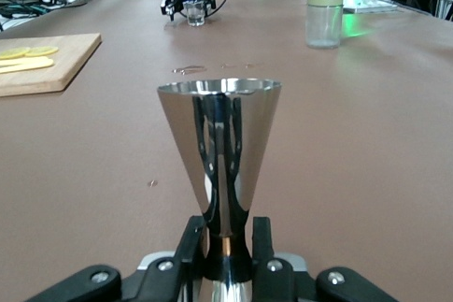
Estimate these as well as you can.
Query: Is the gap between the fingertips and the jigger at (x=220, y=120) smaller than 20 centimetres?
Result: yes
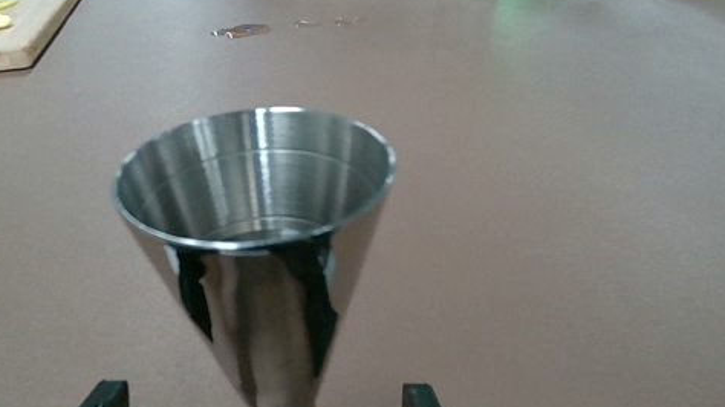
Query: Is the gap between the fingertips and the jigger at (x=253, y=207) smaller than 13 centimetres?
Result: yes
